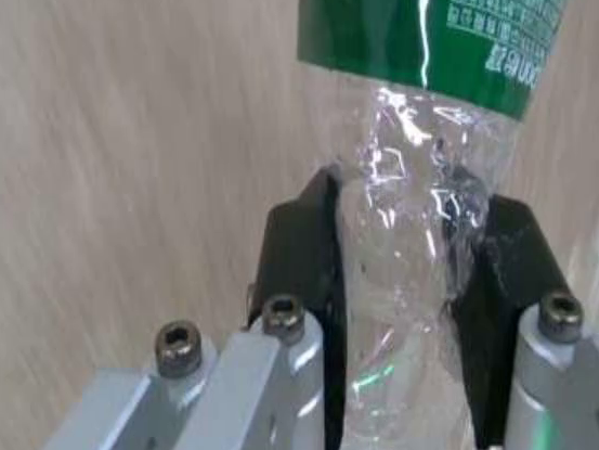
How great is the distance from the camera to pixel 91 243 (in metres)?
0.331

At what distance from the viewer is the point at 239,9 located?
0.333 metres

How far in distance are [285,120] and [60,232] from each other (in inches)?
5.91

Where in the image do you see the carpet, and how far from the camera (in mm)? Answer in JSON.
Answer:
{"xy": [38, 82], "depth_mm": 353}

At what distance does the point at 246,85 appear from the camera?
1.069 feet

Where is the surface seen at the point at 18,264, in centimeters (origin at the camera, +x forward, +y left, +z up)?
(34.0, 17.3, -1.8)

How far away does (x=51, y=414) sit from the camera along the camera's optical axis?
0.320 m

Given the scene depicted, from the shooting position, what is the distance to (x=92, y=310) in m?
0.324

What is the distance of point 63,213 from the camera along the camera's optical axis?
0.339 m

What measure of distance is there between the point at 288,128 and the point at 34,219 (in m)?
0.167

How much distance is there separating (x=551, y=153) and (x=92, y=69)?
0.286 meters

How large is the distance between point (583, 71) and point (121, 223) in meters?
0.281

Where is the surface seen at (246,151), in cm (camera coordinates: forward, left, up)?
(31.9, 3.1, 3.4)

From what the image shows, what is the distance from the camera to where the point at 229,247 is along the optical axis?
1.023 ft

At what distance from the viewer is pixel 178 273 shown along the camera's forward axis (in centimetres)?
31.6
